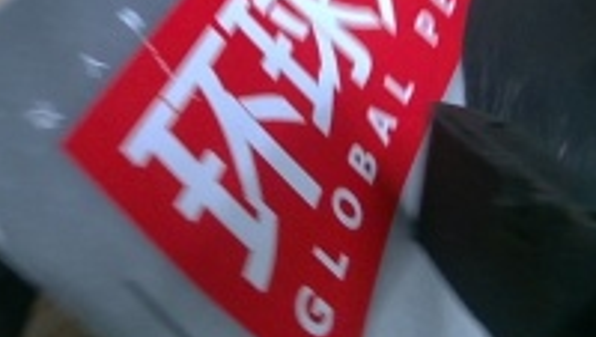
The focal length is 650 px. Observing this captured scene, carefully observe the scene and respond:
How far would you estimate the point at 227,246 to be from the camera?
9.5cm

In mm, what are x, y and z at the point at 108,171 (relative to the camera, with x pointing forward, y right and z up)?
(86, -26, -1)

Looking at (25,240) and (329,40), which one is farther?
(329,40)

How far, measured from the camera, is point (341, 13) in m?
0.120

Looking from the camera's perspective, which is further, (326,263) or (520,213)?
(326,263)

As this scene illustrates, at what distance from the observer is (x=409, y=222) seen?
113mm

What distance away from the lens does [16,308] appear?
0.074 metres

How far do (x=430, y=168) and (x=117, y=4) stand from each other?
52mm

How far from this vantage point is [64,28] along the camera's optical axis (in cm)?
8.7

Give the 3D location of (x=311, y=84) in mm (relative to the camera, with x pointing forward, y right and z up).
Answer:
(111, 2, 14)

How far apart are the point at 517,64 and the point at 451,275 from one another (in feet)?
0.223

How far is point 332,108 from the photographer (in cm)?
11.3

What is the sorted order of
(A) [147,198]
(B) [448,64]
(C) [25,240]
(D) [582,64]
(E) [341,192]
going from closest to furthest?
(C) [25,240] → (A) [147,198] → (E) [341,192] → (B) [448,64] → (D) [582,64]

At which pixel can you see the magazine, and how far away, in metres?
[281, 126], 0.106 metres

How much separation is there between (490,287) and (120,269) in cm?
4.6

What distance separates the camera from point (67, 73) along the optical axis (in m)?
0.086

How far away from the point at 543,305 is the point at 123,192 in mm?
51

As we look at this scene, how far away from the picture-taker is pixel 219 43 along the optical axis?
0.335 feet
